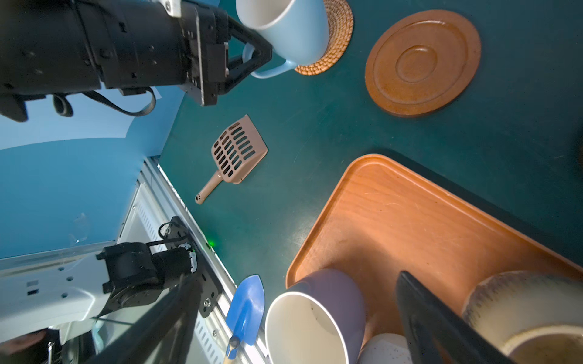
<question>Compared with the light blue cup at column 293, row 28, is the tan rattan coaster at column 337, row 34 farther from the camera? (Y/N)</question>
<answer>Y</answer>
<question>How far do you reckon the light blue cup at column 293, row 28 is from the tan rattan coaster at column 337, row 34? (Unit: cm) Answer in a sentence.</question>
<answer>The 3D distance between the light blue cup at column 293, row 28 and the tan rattan coaster at column 337, row 34 comes to 11.0 centimeters.</answer>
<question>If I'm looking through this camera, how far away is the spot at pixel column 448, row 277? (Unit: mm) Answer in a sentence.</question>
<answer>Seen from the camera, the spot at pixel column 448, row 277 lies at a depth of 202 millimeters.</answer>
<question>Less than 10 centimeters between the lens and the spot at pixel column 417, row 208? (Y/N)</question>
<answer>N</answer>
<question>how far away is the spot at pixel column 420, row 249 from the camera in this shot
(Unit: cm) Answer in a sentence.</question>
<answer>The spot at pixel column 420, row 249 sits 21.6 centimeters from the camera.</answer>
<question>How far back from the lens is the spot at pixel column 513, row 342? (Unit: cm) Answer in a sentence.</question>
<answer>The range from the camera to the spot at pixel column 513, row 342 is 11.6 centimeters.</answer>
